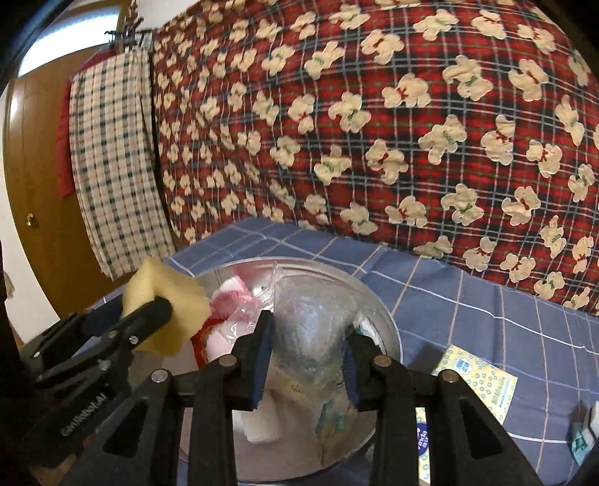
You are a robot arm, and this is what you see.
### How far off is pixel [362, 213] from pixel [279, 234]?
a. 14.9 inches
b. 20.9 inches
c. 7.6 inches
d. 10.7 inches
c. 7.6 inches

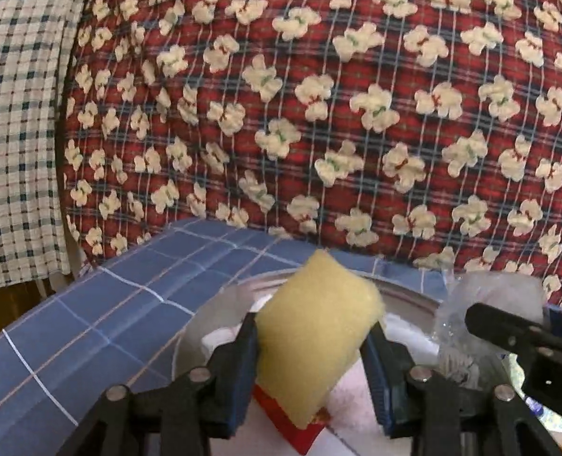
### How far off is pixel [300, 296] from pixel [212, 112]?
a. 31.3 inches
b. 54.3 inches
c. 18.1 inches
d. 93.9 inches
c. 18.1 inches

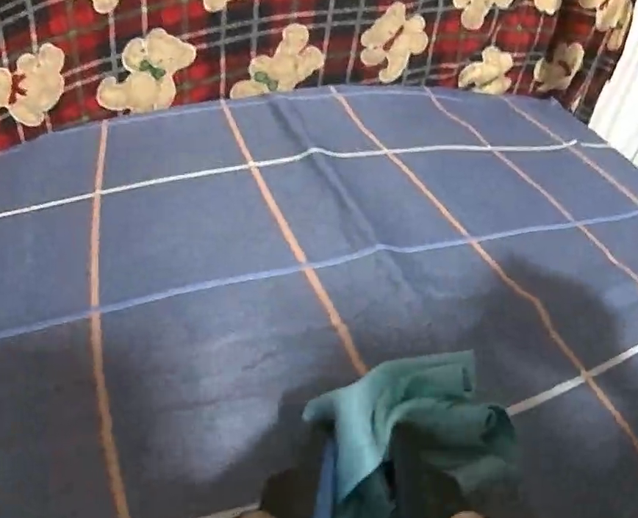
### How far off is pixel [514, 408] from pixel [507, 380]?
0.5 inches

